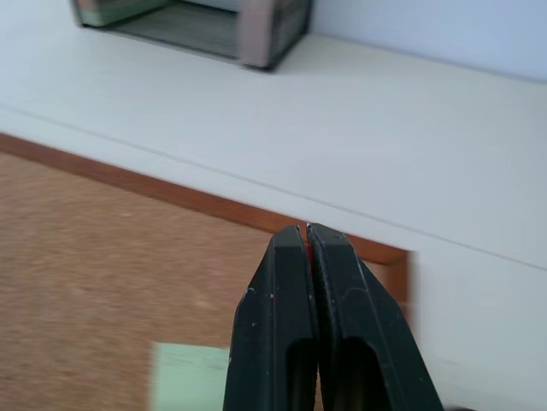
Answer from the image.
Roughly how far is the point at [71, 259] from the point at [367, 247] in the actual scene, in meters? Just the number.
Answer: 0.183
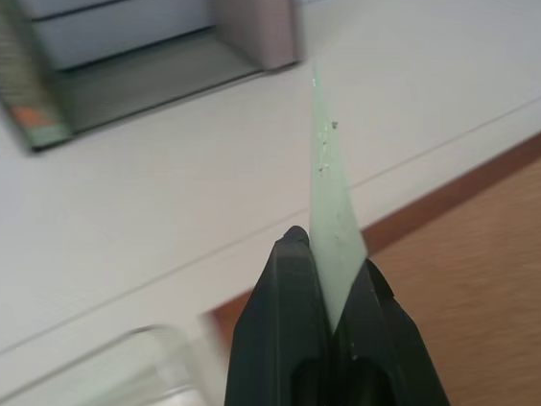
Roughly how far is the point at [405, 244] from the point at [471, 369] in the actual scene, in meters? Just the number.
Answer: 0.074
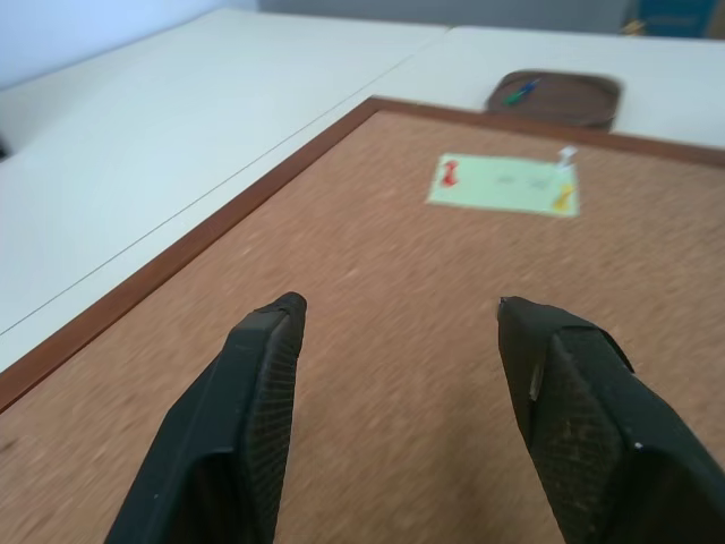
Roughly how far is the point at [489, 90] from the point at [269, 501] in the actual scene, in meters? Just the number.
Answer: 0.395
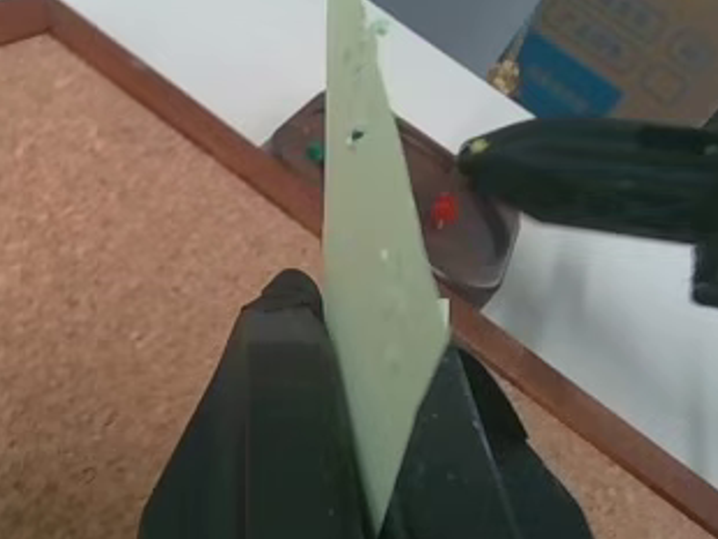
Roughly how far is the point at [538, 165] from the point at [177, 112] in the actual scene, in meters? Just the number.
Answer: 0.107
